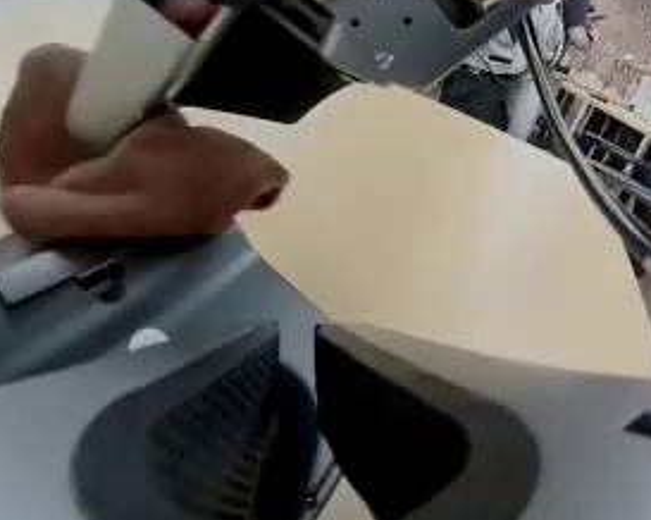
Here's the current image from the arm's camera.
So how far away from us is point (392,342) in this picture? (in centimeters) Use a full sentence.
Relative to the camera, point (392,342) sits at a depth of 10.0cm.
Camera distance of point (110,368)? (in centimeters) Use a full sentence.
The estimated depth of point (110,368) from the camera is 8.0cm.
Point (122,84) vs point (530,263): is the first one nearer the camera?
yep
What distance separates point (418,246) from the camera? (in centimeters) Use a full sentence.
The camera is separated from point (418,246) by 24.9cm.
